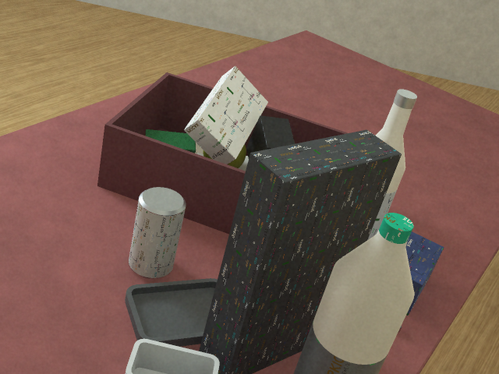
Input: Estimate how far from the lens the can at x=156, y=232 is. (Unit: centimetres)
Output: 93.3 centimetres
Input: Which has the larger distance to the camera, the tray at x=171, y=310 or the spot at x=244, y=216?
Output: the tray at x=171, y=310
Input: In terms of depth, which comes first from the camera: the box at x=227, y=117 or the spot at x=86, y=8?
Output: the box at x=227, y=117
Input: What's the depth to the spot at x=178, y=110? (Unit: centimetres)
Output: 132.4 centimetres
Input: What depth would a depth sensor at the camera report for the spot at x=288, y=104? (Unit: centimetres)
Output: 159.0 centimetres
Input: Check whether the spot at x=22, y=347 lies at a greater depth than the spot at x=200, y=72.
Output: no
